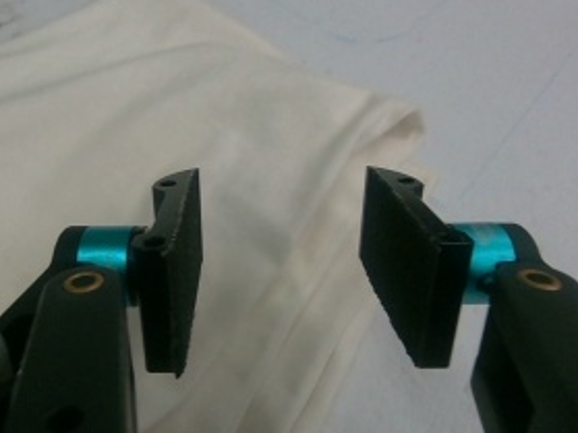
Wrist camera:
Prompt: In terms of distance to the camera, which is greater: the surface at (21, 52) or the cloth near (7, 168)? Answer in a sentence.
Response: Between the surface at (21, 52) and the cloth near (7, 168), the one lying at greater depth is the surface at (21, 52).

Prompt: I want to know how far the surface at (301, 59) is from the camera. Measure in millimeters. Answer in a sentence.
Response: From the viewpoint of this photo, the surface at (301, 59) is 213 millimetres away.

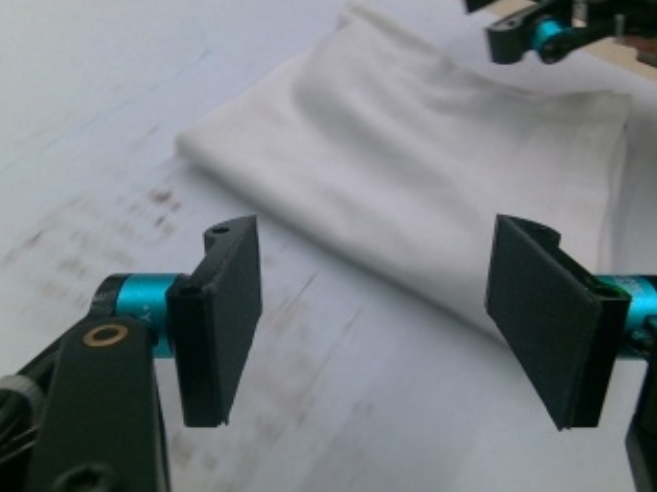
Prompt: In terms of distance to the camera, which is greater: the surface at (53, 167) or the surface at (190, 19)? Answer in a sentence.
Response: Between the surface at (53, 167) and the surface at (190, 19), the one lying at greater depth is the surface at (190, 19).

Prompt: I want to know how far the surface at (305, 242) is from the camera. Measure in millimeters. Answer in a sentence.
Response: From the viewpoint of this photo, the surface at (305, 242) is 196 millimetres away.

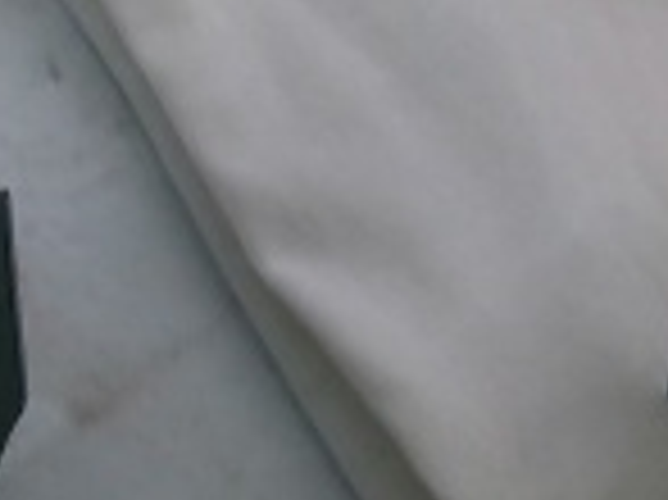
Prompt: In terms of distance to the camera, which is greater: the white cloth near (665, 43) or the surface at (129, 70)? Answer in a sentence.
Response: Between the white cloth near (665, 43) and the surface at (129, 70), the one lying at greater depth is the white cloth near (665, 43).

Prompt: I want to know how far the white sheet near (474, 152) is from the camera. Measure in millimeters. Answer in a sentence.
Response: From the viewpoint of this photo, the white sheet near (474, 152) is 134 millimetres away.

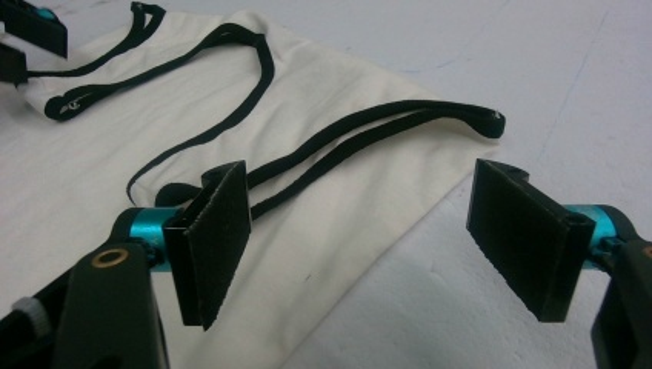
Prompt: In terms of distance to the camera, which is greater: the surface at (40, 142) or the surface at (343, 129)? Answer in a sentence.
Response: Between the surface at (40, 142) and the surface at (343, 129), the one lying at greater depth is the surface at (40, 142).

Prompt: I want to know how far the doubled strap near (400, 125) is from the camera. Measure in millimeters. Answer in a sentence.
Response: From the viewpoint of this photo, the doubled strap near (400, 125) is 169 millimetres away.

